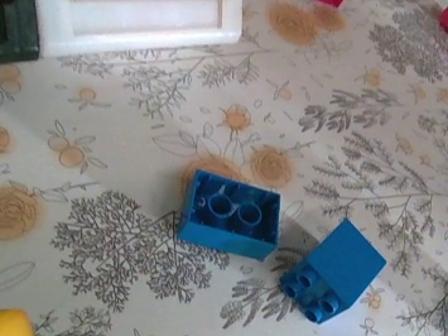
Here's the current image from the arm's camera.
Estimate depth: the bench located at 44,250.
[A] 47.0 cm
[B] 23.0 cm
[B]
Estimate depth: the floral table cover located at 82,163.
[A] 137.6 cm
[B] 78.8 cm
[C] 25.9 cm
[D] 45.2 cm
[C]
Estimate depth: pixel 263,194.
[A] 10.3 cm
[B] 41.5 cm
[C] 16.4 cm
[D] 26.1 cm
[D]
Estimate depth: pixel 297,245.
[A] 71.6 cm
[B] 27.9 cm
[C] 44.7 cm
[B]
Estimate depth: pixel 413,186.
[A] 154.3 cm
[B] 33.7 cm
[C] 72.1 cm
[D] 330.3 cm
[B]
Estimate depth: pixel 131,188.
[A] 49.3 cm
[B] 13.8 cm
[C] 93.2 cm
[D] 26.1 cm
[D]
